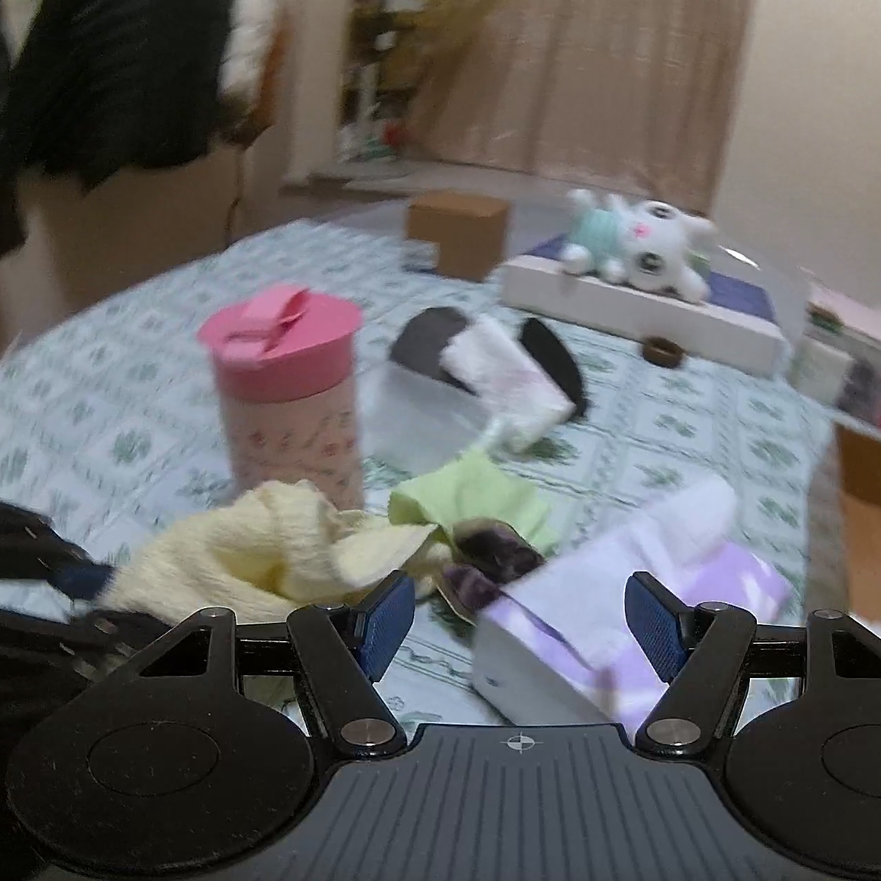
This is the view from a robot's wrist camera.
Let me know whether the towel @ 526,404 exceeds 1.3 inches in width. Yes
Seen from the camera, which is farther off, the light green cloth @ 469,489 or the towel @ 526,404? The towel
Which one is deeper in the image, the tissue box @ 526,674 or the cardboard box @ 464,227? The cardboard box
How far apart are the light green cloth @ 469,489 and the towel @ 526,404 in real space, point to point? 4.0 inches
